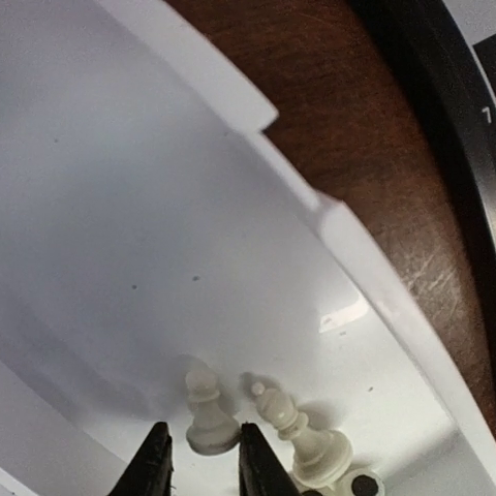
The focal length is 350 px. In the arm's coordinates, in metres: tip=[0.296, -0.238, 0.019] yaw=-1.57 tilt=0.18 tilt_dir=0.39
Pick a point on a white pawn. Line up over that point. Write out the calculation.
White pawn: at (212, 434)
Going straight down, the gripper lands at: (206, 438)
Offset right in the image ≈ 0.002 m
Offset up in the image ≈ 0.007 m
Image right, in the arm's axes = (cos(yaw), sin(yaw)) = (cos(-1.57), sin(-1.57)) = (0.001, -1.000)
Image up, in the arm's axes = (-sin(yaw), cos(yaw)) = (1.000, 0.001)
Move = offset right × image right + offset up × image up = 0.002 × (0.001, -1.000) + 0.007 × (1.000, 0.001) = (0.007, -0.002) m
New position = tip + move = (0.296, -0.238) + (0.007, -0.002) = (0.303, -0.240) m
Length of the move = √(0.007² + (-0.002)²) = 0.007 m
Lined up to begin with (within 0.02 m)? 0.007 < 0.02, so yes
